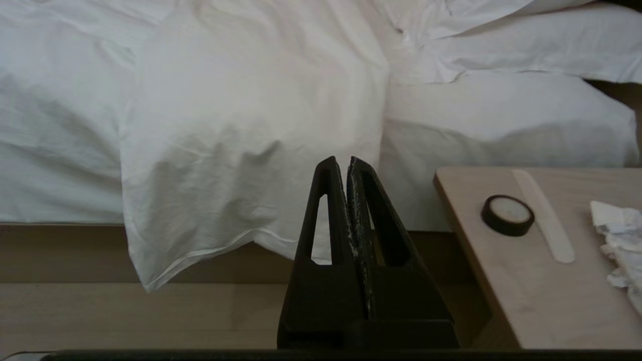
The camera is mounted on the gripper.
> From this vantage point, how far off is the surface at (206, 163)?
38.5 centimeters
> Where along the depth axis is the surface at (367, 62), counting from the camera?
42.9 centimeters
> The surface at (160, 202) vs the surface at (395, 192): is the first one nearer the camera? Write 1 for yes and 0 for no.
1
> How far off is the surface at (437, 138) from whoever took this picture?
51.0 centimeters
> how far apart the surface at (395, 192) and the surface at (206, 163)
32.2 centimeters
